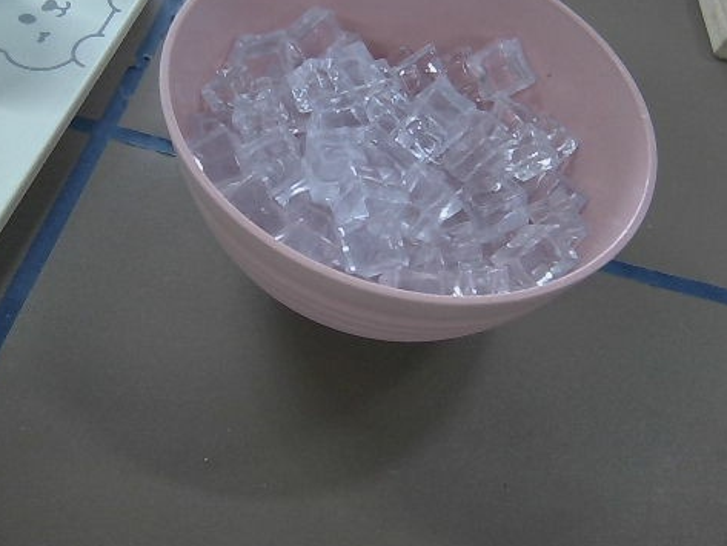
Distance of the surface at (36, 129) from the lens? Approx. 35.7 centimetres.
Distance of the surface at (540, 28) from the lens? Approx. 34.6 centimetres.
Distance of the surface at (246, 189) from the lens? Approx. 27.2 centimetres.
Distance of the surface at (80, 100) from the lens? Approx. 36.0 centimetres.
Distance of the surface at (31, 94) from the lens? Approx. 36.9 centimetres.
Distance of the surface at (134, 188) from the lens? Approx. 35.1 centimetres.
